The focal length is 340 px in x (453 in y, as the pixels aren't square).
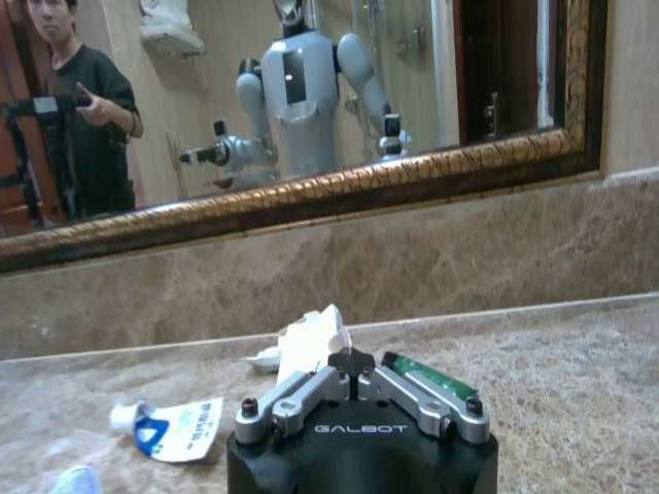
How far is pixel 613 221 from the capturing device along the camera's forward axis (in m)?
0.413

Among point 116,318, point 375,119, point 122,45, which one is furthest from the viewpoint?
point 122,45

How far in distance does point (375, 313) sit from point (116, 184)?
1677mm

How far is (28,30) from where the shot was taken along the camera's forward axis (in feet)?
6.186

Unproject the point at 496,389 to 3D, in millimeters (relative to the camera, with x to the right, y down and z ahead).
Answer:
(168, 103, 340)

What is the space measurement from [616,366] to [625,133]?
8.84 inches

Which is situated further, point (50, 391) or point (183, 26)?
point (183, 26)

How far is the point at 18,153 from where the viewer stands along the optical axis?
140.6 centimetres

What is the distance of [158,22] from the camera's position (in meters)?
2.371

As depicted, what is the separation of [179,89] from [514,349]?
2.982m

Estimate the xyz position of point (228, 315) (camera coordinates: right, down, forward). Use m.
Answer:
(-0.167, 0.074, 0.540)

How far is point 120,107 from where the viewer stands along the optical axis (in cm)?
161.7

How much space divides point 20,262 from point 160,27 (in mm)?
2258

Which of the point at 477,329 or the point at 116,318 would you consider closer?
the point at 477,329

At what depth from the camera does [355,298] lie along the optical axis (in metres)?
0.497

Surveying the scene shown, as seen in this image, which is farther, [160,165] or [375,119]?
[160,165]

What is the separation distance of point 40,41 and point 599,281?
280.7cm

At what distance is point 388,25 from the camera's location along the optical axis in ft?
9.399

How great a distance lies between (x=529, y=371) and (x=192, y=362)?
0.450 meters

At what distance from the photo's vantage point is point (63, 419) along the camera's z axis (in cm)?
44.7

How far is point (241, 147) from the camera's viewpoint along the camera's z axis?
133.6cm

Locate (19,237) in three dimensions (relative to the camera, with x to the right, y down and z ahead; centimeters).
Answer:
(-53.0, -2.1, 56.6)

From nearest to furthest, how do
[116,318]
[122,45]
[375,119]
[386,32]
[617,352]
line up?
[617,352] → [116,318] → [375,119] → [122,45] → [386,32]
